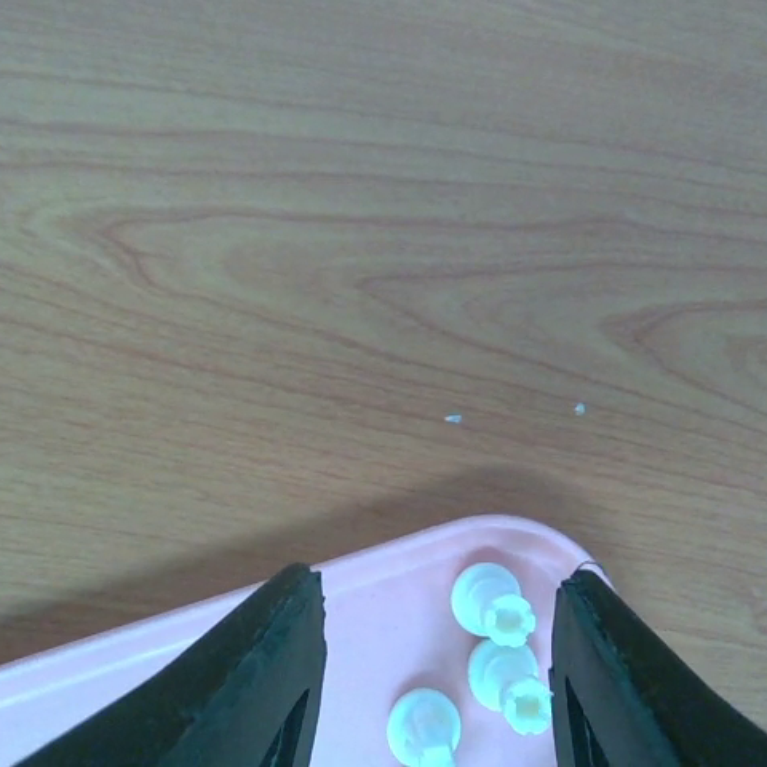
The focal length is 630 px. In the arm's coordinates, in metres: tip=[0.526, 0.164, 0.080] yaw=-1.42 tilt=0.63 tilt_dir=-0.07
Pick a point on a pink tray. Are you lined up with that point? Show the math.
Pink tray: at (395, 639)
Spot straight below the gripper: (408, 558)
Offset right in the picture ≈ -0.003 m
Offset up in the picture ≈ -0.021 m
Picture right, in the arm's axes = (cos(yaw), sin(yaw)) = (cos(-1.42), sin(-1.42)) = (0.150, -0.989)
Picture up, in the arm's axes = (-sin(yaw), cos(yaw)) = (0.989, 0.150)
Move = offset right * picture right + offset up * picture up = -0.003 * (0.150, -0.989) + (-0.021) * (0.989, 0.150) = (-0.021, 0.000) m
Goal = tip + move = (0.526, 0.164) + (-0.021, 0.000) = (0.505, 0.164) m
Length of the move = sqrt((-0.021)^2 + 0.000^2) = 0.021 m
Lined up (within 0.02 m)? 0.021 >= 0.02, so no
